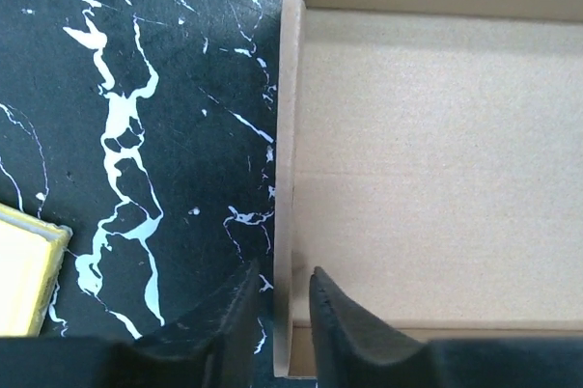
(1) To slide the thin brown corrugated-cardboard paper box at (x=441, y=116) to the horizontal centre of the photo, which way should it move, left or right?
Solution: left
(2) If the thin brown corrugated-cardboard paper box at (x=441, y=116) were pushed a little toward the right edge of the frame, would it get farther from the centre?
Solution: yes
